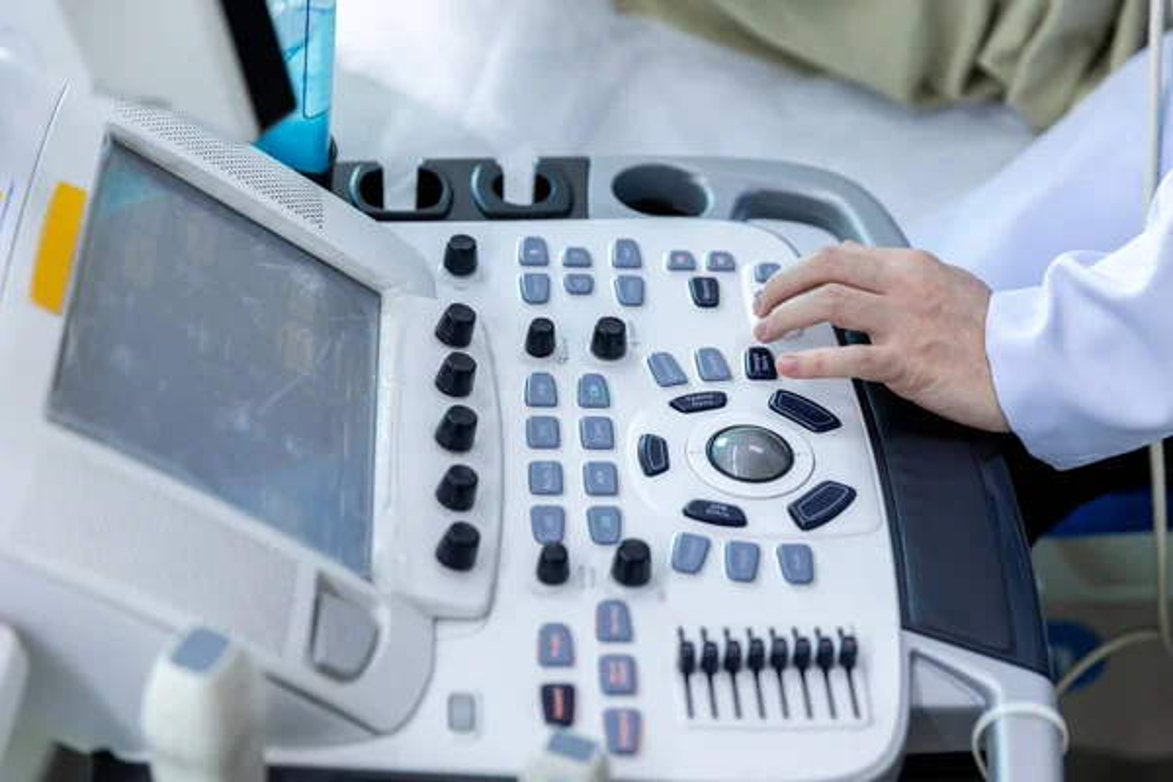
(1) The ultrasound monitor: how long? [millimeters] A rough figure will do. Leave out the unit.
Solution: 248
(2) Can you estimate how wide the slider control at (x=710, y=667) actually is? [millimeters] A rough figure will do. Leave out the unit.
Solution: 11
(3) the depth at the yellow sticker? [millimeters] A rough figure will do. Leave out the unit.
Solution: 1131
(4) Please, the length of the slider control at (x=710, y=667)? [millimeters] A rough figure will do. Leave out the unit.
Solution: 47
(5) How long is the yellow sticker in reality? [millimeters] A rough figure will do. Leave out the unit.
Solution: 65
